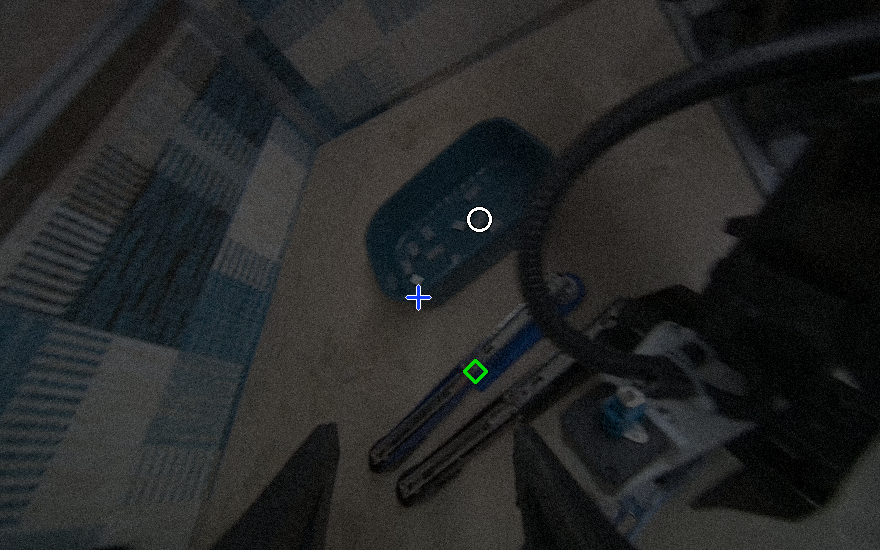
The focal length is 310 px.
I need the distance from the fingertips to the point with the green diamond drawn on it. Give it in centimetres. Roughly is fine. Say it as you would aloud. twenty-three centimetres
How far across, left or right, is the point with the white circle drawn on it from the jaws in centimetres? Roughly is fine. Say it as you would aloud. right by eight centimetres
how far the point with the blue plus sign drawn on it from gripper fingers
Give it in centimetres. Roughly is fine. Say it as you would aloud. twenty-six centimetres
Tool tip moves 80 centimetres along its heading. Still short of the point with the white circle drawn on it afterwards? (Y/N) N
